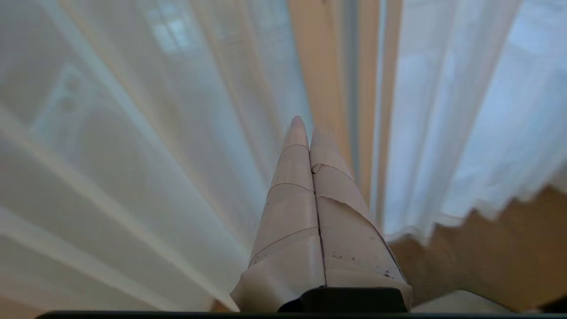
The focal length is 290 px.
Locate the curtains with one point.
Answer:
(132, 132)

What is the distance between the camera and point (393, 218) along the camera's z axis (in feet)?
3.75

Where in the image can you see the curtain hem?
(460,219)

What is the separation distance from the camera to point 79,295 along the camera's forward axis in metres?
0.87
